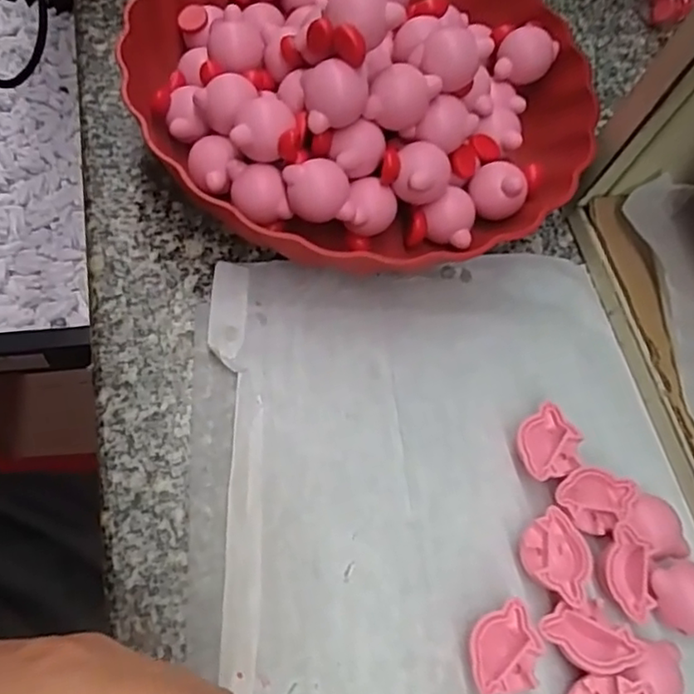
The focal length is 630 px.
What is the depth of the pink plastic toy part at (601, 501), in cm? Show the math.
Edge pixels: (579, 530), (630, 480)
True size ≈ 3.0 cm
Apparent size = √((630 - 579)² + (530 - 480)²) = 71 px
Distance = focal length · true size / apparent size = 630 · 3.0 / 71 = 26.6 cm
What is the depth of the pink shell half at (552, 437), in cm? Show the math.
Edge pixels: (525, 419), (570, 472)
True size ≈ 3.1 cm
Apparent size = √((570 - 525)² + (472 - 419)²) = 70 px
Distance = focal length · true size / apparent size = 630 · 3.1 / 70 = 27.9 cm
